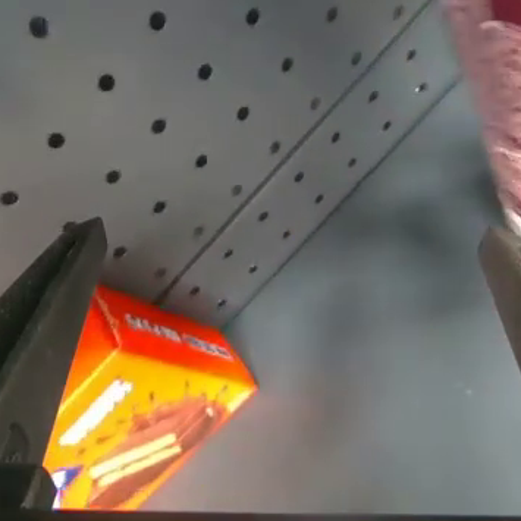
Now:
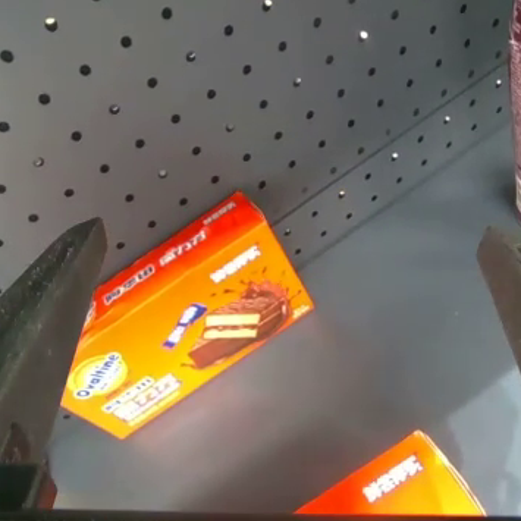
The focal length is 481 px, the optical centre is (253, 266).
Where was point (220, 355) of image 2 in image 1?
[136, 488]
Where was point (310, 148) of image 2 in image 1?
[182, 175]
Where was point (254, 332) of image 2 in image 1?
[175, 448]
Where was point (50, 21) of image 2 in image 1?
out of view
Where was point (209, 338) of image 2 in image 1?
[108, 483]
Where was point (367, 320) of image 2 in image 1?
[334, 409]
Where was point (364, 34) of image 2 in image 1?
out of view
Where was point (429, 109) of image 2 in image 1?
[378, 46]
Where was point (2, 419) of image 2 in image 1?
on the gripper
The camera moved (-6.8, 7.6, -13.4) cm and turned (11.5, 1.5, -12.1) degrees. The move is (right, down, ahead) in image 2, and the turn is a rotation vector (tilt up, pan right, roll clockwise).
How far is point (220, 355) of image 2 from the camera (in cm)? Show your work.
Same point in image 1: (136, 488)
Lens distortion: small
Without the rotation = (136, 488) rotated by (-11.5, -1.5, 12.1) degrees = (47, 584)
Parallax in y = 584 - 355 = 229 px
Pixels from centre = 584 - 266 = 318 px
Depth = (focal length × move down - pixels from centre × move ahead) / parallax = (481 × 7.6 - 318 × (-13.4)) / 229 = (3655.6 - (-4261.2)) / 229 = 7916.8 / 229 = 34.6 cm
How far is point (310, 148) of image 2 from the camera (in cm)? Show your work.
Same point in image 1: (182, 175)
Lens distortion: small
Without the rotation = (182, 175) rotated by (-11.5, -1.5, 12.1) degrees = (181, 258)
Parallax in x = 181 - 310 = -129 px
Pixels from centre = 181 - 253 = -72 px
Depth = (focal length × move right - pixels from centre × move ahead) / parallax = (481 × (-6.8) - (-72) × (-13.4)) / (-129) = (-3270.8 - 964.8) / (-129) = -4235.6 / (-129) = 32.8 cm
